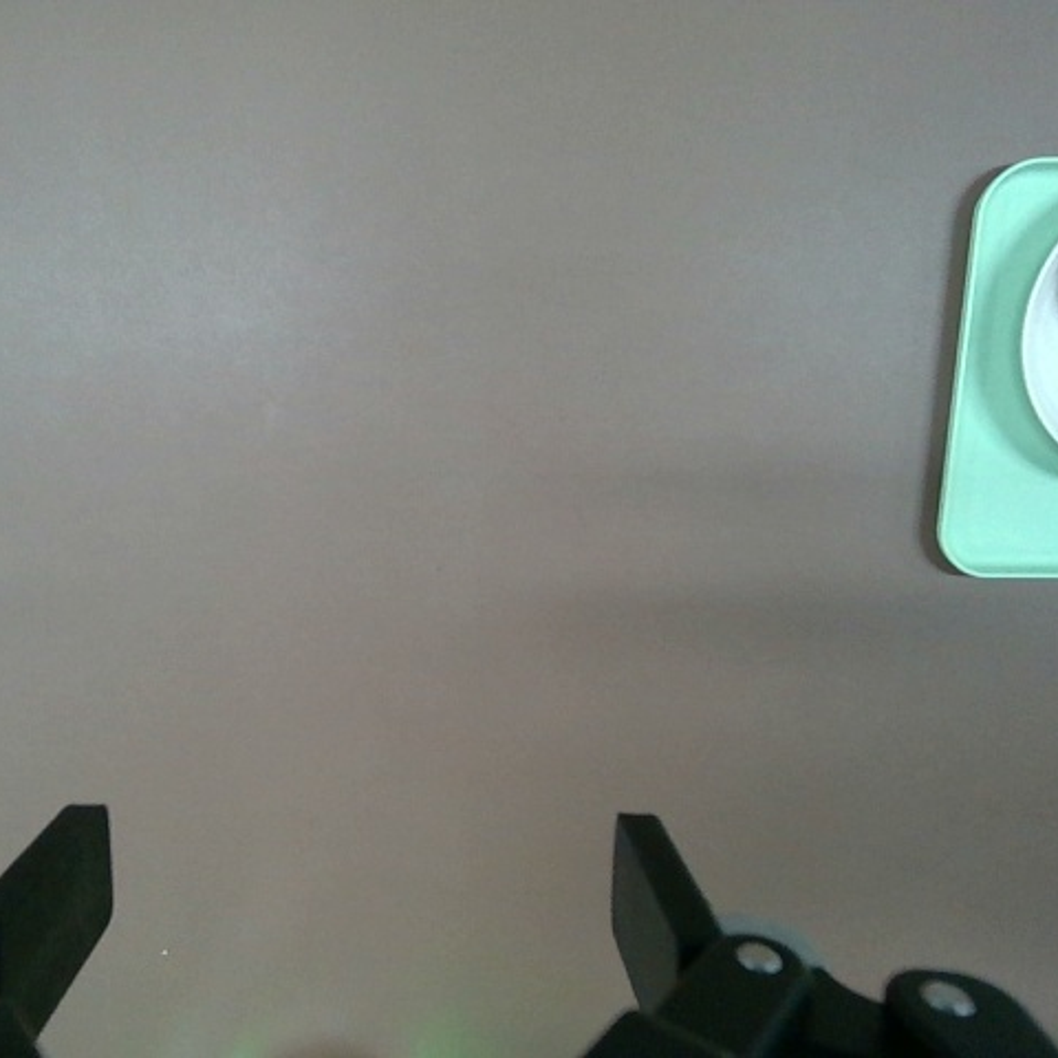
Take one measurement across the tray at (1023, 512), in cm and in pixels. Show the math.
True span: about 26.6 cm
Edge pixels: (1027, 162), (1027, 576)
Apparent span = 576 - 162 = 414 px
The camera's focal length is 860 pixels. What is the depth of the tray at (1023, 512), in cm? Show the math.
Depth = focal length * true span / apparent span = 860 * 26.6 / 414 = 55.3 cm
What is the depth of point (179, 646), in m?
0.619
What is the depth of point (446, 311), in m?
0.567
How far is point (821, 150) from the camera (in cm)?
53.8
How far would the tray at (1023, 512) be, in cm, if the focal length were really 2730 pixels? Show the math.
Depth = focal length * true span / apparent span = 2730 * 26.6 / 414 = 175.4 cm
